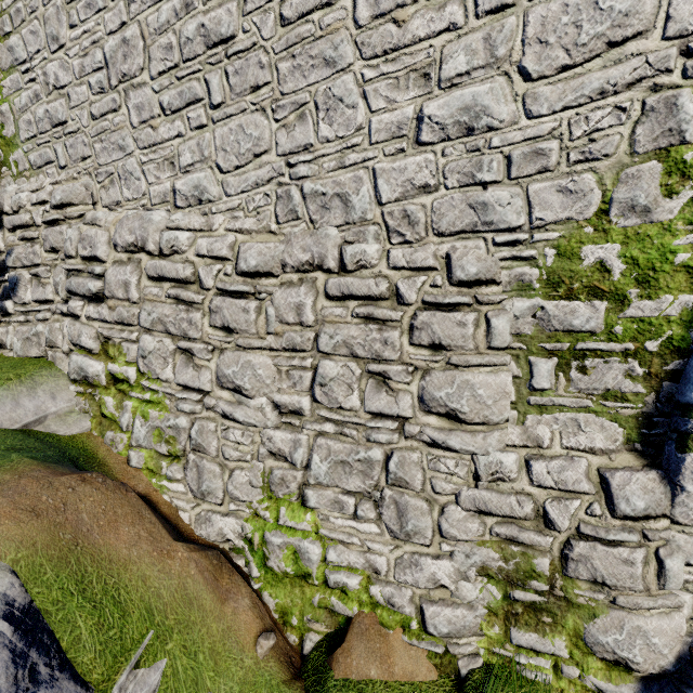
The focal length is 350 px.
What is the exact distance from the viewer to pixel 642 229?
9.40ft

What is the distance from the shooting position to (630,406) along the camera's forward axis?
10.6 feet

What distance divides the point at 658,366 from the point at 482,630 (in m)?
3.28

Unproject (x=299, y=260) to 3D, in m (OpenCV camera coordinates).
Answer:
(-0.55, -1.01, 4.05)

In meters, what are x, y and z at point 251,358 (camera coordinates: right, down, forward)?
(-1.19, 0.16, 4.36)

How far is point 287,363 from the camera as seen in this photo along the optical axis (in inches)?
169

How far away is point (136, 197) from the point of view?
525cm

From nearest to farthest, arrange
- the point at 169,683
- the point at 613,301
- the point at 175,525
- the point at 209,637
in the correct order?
the point at 613,301, the point at 169,683, the point at 209,637, the point at 175,525

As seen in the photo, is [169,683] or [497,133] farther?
[169,683]

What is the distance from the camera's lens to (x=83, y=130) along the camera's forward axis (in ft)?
17.6

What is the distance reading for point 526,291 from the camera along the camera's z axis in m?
3.34

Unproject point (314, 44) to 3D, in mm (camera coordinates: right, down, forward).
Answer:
(-332, -3131, 3598)

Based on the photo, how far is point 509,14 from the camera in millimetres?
2879

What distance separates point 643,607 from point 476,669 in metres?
1.80

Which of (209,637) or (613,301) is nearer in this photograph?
(613,301)

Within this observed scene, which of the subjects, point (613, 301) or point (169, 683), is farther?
point (169, 683)

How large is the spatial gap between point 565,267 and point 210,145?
14.4 feet

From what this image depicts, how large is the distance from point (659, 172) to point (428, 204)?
182cm

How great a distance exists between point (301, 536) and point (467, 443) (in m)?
2.41

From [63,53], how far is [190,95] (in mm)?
2619

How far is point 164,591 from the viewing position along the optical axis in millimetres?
3650

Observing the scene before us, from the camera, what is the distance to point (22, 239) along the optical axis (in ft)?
19.7

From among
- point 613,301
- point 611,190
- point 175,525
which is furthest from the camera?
point 175,525
